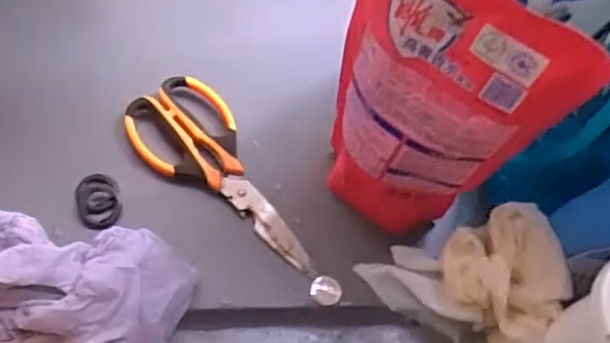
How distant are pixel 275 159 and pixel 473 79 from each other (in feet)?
0.692

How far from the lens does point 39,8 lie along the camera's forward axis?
58.6 centimetres

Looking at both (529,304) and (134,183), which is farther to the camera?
(134,183)

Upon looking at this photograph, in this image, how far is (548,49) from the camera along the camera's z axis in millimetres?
342

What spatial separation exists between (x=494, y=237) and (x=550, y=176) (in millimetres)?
77

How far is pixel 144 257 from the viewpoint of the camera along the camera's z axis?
436mm

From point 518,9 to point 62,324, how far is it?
12.73 inches

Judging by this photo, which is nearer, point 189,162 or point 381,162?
point 381,162

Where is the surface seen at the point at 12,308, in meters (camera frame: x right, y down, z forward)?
(-0.198, 0.094, 0.402)

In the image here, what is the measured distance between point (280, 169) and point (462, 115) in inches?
7.44

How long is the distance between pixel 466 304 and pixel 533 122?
0.150 metres

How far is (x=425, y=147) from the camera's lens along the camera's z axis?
16.59 inches

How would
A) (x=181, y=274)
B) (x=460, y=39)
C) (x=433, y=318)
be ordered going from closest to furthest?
(x=460, y=39)
(x=181, y=274)
(x=433, y=318)

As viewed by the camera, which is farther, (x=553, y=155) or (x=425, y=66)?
(x=553, y=155)

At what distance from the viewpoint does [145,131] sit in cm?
52.6

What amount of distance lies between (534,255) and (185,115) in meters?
0.280

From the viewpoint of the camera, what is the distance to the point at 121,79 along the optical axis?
0.594 metres

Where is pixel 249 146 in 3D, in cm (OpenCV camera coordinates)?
(-4.9, -2.2, 54.7)

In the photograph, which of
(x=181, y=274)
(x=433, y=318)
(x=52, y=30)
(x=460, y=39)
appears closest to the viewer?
(x=460, y=39)

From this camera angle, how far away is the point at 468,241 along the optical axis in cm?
47.4

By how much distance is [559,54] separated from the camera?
340mm

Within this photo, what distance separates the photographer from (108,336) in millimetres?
407

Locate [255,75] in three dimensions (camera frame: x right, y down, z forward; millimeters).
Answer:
(-48, -91, 602)
